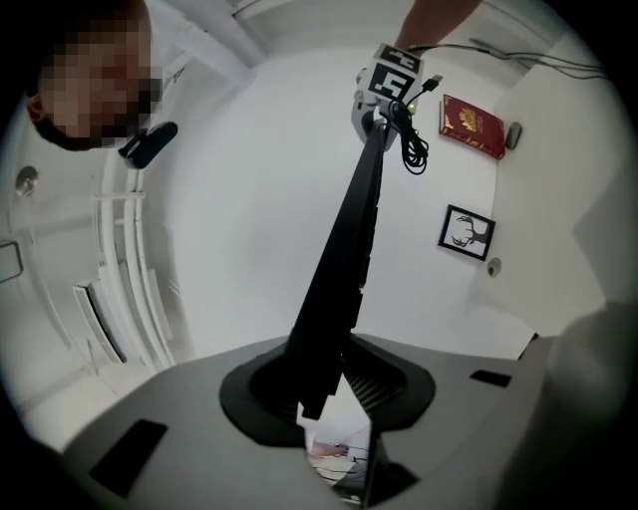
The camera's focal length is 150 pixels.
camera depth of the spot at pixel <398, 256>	51.3 centimetres
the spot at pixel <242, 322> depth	82.3 centimetres
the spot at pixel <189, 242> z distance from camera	85.8 centimetres
